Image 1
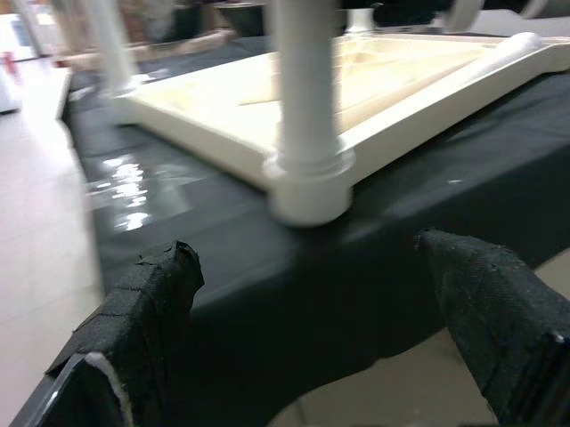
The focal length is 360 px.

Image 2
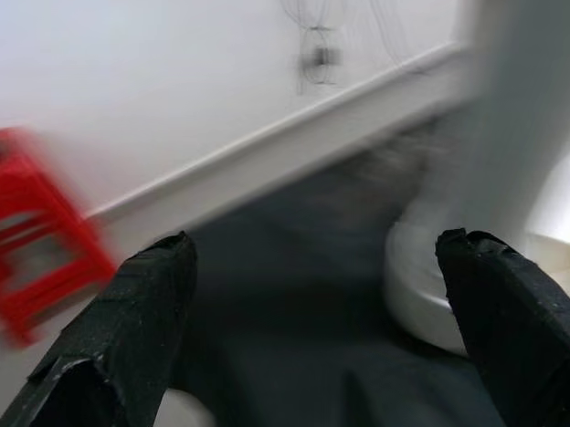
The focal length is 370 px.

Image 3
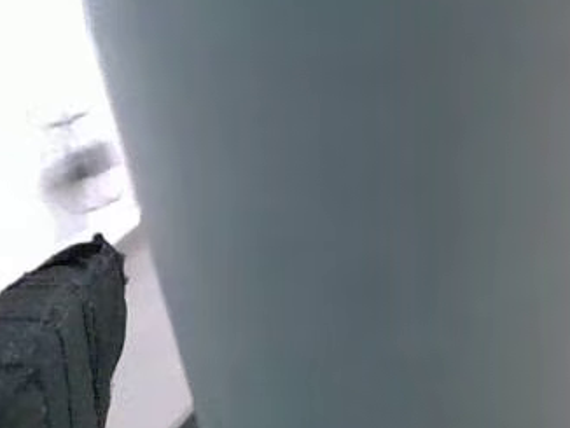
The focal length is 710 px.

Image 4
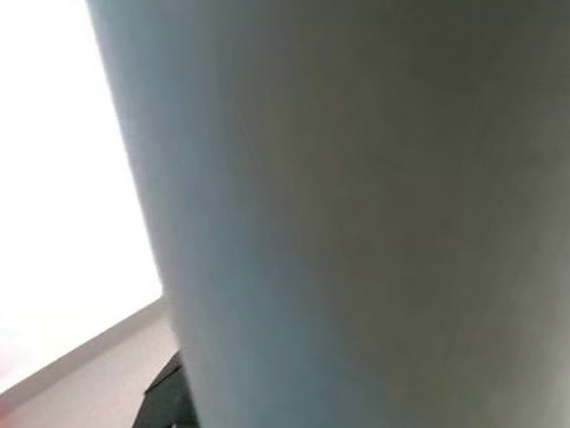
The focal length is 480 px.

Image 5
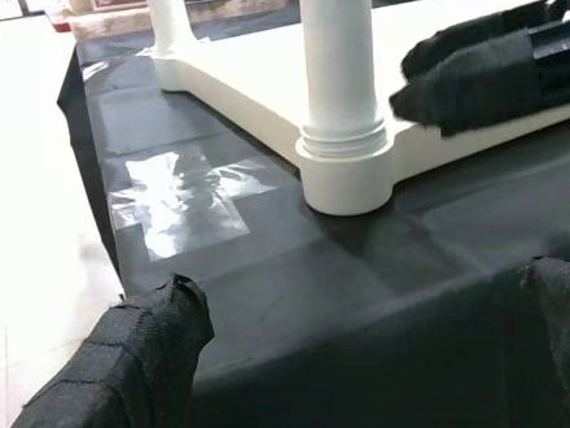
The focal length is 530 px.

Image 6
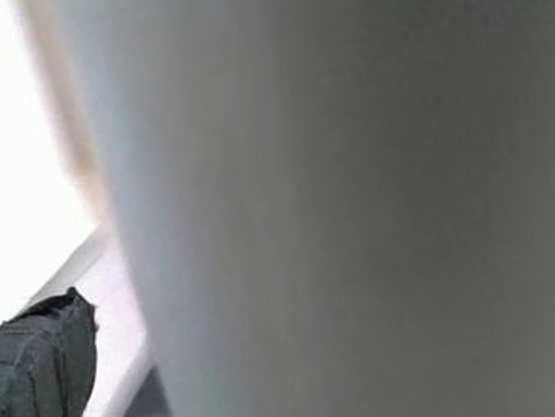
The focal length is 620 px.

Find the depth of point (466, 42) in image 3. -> Somewhere near 4.7 centimetres.
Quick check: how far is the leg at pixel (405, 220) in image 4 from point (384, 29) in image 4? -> Somewhere around 2.5 centimetres.
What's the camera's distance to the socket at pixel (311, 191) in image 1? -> About 20.3 centimetres.
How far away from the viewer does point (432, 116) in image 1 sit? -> Maybe 29.2 centimetres.
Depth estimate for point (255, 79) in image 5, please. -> Roughly 41.9 centimetres from the viewpoint.
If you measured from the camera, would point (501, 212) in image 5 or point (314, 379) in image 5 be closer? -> It's point (314, 379) in image 5.
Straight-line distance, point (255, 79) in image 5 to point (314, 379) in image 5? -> The distance is about 28.9 centimetres.
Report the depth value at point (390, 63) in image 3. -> The depth is 4.8 centimetres.
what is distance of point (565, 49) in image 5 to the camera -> Somewhere near 15.2 centimetres.
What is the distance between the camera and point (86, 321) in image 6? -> Estimated at 9.5 centimetres.
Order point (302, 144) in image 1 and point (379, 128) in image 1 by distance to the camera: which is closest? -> Point (302, 144) in image 1 is closest.
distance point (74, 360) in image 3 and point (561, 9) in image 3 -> Estimated: 6.1 centimetres.
